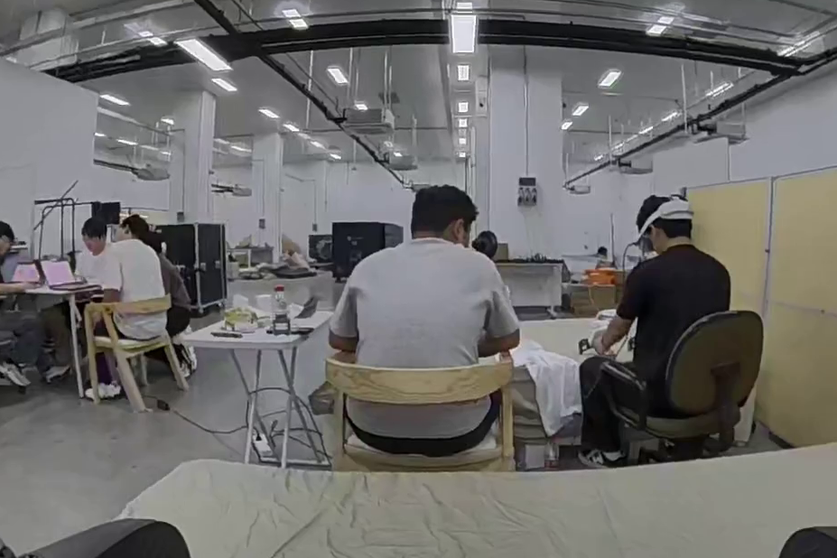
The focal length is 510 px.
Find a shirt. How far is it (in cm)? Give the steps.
Position in the image: (676, 287)
Edge pixels: (635, 344), (708, 255)
Span in the image = sqrt((708 - 635)^2 + (344 - 255)^2) = 115 px
Actual span: about 43.0 cm
Depth = focal length * actual span / span in the image = 510 * 43.0 / 115 = 190.7 cm
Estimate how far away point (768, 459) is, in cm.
116.4
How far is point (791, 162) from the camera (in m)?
7.57
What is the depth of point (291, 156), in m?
7.63
